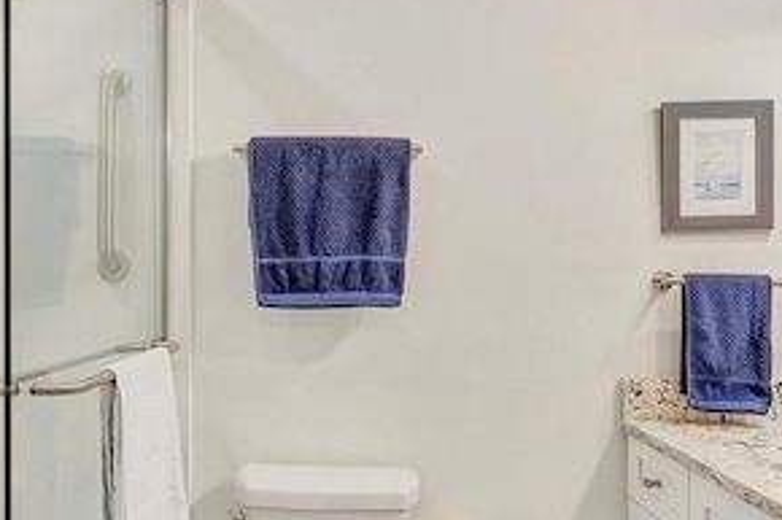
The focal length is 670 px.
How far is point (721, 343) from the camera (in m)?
1.600
